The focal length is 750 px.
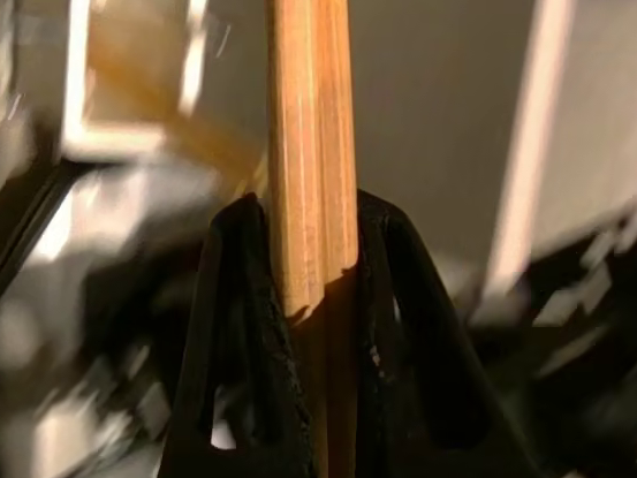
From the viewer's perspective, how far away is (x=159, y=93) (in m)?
0.429

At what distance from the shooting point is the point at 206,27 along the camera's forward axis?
1.469ft

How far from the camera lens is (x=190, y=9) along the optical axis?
43.6 cm

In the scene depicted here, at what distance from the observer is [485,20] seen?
345 millimetres
